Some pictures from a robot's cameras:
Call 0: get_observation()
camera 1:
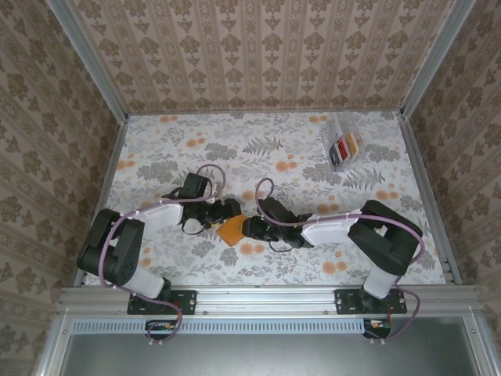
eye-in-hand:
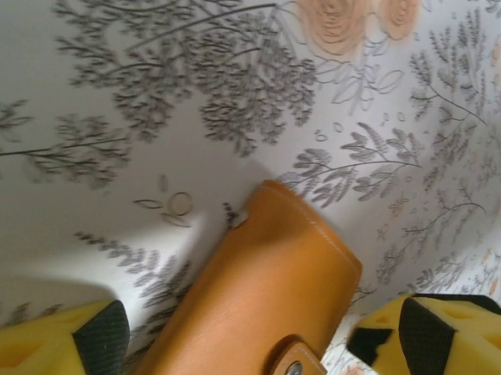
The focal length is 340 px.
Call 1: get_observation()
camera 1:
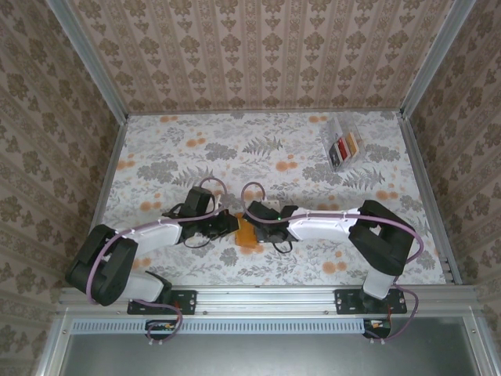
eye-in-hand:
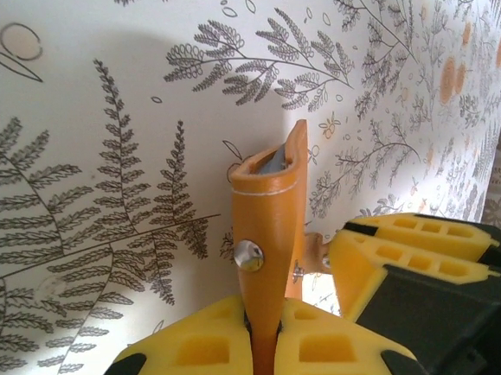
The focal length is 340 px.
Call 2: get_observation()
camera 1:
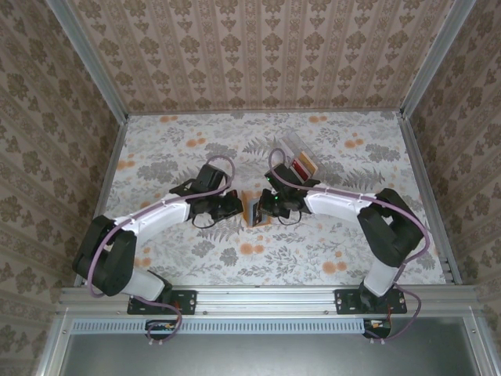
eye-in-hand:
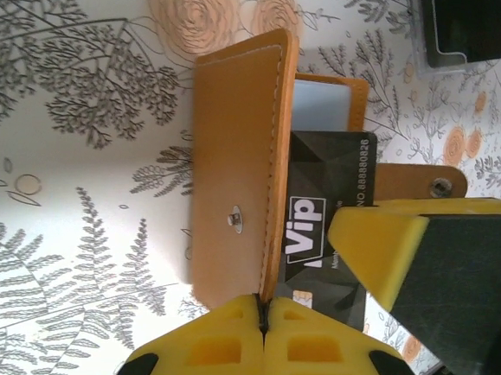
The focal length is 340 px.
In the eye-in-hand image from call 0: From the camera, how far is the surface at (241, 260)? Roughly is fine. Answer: ~0.10m.
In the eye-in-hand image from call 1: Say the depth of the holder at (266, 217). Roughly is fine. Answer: ~0.07m.
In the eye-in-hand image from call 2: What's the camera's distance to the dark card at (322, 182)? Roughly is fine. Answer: ~0.14m.
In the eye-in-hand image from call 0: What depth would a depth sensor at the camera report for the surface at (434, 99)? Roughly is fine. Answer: ~0.18m.
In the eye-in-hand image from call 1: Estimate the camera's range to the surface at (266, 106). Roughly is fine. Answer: ~0.13m.
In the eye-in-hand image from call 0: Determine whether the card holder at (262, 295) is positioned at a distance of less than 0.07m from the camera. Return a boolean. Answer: False
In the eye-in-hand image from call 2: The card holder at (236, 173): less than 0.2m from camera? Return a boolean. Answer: True
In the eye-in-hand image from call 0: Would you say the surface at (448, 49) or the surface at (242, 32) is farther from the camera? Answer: The surface at (448, 49).
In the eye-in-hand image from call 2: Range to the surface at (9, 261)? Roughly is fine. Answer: ~0.12m.
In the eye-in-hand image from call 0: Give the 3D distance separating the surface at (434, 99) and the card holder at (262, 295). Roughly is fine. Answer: ~0.14m.
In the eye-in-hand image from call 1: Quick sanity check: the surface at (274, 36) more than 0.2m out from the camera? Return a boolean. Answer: False
